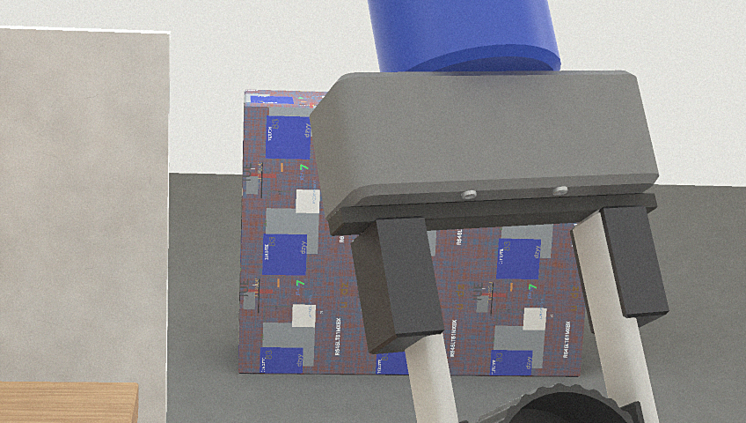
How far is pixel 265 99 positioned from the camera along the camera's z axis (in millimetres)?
3187

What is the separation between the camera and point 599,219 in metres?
0.480

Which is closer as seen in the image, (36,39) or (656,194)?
(36,39)

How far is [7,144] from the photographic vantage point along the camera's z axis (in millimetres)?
1257

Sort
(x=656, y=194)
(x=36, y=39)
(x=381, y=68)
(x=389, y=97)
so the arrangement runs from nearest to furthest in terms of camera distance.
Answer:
(x=389, y=97)
(x=381, y=68)
(x=36, y=39)
(x=656, y=194)

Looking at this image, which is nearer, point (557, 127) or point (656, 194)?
point (557, 127)

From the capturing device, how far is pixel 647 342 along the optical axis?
3.611 metres

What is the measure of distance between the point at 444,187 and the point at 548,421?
0.287 feet

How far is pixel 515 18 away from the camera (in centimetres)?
46.8

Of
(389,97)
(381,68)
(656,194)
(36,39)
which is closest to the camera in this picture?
(389,97)

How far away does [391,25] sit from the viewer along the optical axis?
47.8 cm

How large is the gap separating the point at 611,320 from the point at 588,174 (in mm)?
50

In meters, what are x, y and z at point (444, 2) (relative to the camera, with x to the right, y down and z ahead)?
(0.024, -0.069, 0.467)

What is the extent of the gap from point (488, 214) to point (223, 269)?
143.89 inches

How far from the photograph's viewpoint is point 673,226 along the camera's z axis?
4839 mm

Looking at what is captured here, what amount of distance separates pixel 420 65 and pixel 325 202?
0.055 meters

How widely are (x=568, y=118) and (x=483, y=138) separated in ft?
0.112

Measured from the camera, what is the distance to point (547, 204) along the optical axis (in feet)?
1.567

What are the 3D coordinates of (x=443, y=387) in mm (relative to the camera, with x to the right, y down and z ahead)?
(22, 54, 437)

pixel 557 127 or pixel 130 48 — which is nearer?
pixel 557 127

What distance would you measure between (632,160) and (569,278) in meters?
2.820

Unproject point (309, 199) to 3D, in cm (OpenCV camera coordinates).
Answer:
(-14.3, -2.7, 316.9)

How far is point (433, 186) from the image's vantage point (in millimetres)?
451
